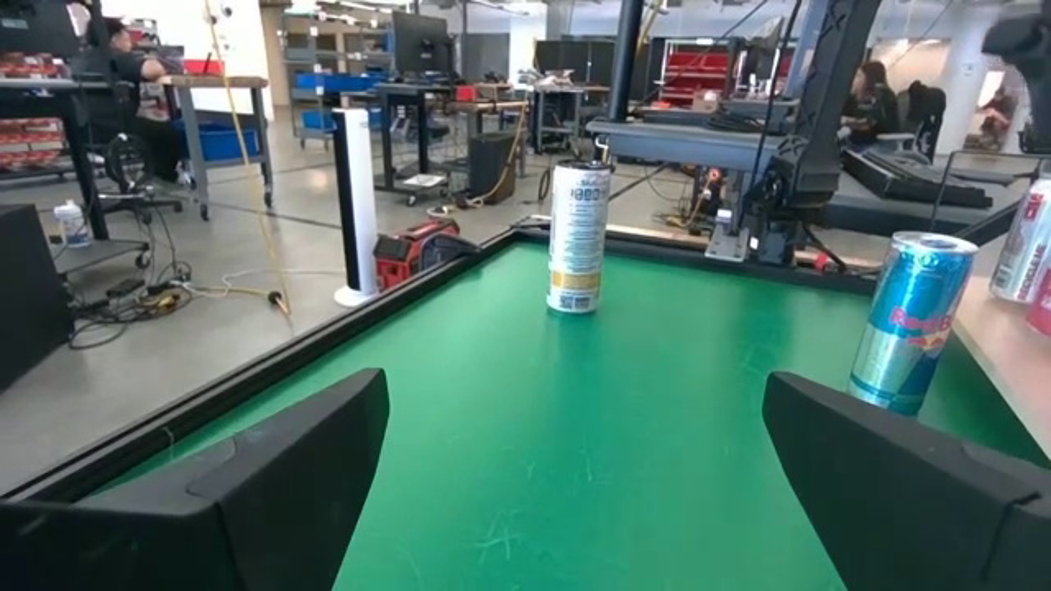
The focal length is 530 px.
[request] Grasp planning: width of the tall white can near column 577, row 238, in millimeters? Reply in plain English.
[reply] Close to 53 mm.
[request] Estimate the physical length of the tall white can near column 577, row 238 from the picture. (in millimeters) Reply in plain English.
[reply] Probably 155 mm.
[request] Which is farther from the spot the photo was taken from, the tall white can near column 577, row 238 or the blue can near column 912, row 320? Reply in plain English.
[reply] The tall white can, it's more distant.
